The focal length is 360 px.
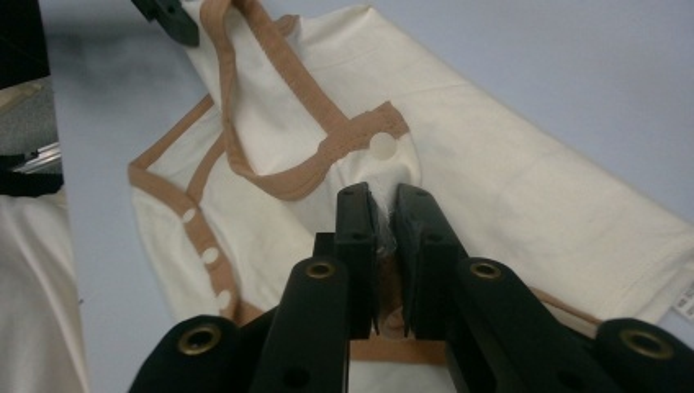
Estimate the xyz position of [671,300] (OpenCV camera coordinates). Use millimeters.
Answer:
(142, 45, 154)

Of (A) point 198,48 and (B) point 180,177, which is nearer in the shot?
(A) point 198,48

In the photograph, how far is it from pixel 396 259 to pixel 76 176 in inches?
9.20

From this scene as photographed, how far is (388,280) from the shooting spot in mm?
87

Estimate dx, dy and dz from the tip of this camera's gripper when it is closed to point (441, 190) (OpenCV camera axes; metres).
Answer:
(0.043, -0.009, 0.083)

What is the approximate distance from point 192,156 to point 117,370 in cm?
12.4

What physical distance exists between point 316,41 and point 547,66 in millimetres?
172

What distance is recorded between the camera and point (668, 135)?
0.672ft

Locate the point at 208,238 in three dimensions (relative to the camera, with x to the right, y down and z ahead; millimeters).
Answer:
(-73, 22, 188)

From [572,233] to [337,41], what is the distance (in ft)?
0.70

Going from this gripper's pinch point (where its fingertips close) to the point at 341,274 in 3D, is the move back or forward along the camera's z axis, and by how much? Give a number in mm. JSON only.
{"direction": "back", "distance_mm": 43}

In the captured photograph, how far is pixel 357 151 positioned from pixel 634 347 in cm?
8.2

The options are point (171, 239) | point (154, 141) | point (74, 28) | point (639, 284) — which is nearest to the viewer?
point (639, 284)

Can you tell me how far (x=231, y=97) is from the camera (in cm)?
16.5

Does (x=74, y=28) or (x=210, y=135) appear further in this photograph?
(x=74, y=28)

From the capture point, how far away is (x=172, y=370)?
0.165 feet

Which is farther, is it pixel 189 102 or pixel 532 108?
pixel 189 102

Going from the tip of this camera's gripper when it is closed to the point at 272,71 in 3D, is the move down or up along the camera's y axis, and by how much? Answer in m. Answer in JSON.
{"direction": "up", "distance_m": 0.063}

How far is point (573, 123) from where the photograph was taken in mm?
215

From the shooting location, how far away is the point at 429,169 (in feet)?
0.67

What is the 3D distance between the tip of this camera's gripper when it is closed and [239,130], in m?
0.09

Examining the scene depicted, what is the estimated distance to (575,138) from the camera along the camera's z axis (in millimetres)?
209

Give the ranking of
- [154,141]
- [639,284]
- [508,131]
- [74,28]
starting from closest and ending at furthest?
1. [639,284]
2. [508,131]
3. [154,141]
4. [74,28]

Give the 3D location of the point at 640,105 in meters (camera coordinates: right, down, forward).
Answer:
(0.183, -0.056, 0.219)

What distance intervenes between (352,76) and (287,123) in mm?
123

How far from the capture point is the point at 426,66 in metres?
0.26

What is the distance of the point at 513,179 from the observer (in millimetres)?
196
